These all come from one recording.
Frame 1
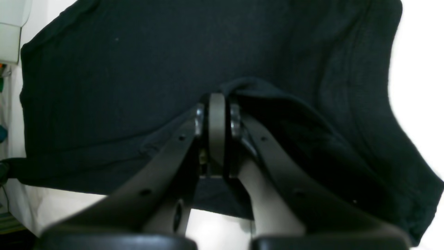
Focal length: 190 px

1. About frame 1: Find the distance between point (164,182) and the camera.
61 millimetres
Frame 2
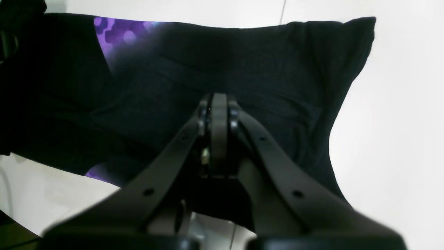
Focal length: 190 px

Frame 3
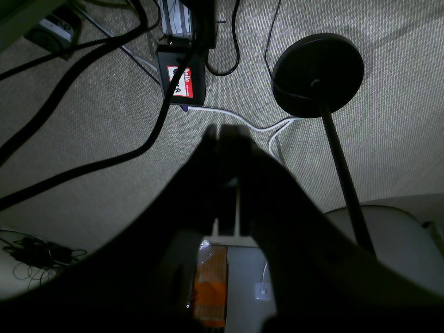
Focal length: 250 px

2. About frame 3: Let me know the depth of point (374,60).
551 millimetres
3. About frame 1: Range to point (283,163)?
69 millimetres
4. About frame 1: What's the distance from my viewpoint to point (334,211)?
51 millimetres
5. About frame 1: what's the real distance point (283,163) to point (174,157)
41 millimetres
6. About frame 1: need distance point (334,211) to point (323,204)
3 millimetres
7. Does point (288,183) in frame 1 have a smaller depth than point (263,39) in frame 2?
yes
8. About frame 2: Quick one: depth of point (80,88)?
215 millimetres
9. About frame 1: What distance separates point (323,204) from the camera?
53 millimetres
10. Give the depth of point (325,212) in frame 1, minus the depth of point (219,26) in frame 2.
-148 millimetres
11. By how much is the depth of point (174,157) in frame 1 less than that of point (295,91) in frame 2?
114 millimetres
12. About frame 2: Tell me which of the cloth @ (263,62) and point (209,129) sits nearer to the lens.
point (209,129)
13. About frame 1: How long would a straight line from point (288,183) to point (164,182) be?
40 millimetres
